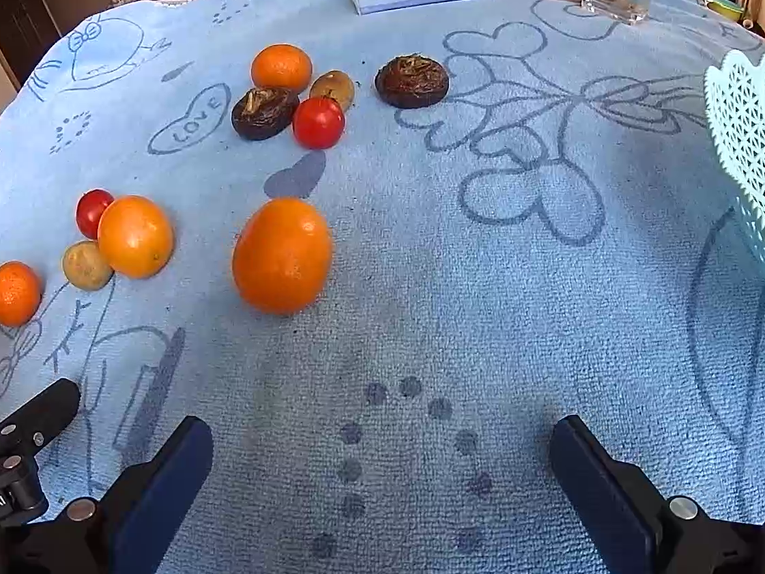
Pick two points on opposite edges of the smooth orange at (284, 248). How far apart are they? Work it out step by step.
Actual size ≈ 4.0 cm
Edges: (262, 311), (302, 201)
Size in pixels = √((302 - 262)² + (311 - 201)²) = 117 px
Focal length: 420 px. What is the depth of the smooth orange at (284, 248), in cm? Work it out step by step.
Distance from the camera = focal length · actual size / size in pixels = 420 · 4.0 / 117 = 14.4 cm
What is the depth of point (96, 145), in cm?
28.2
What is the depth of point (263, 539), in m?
0.11
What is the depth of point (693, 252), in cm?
13.3
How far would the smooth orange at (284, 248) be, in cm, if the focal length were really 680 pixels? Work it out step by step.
Distance from the camera = focal length · actual size / size in pixels = 680 · 4.0 / 117 = 23.2 cm
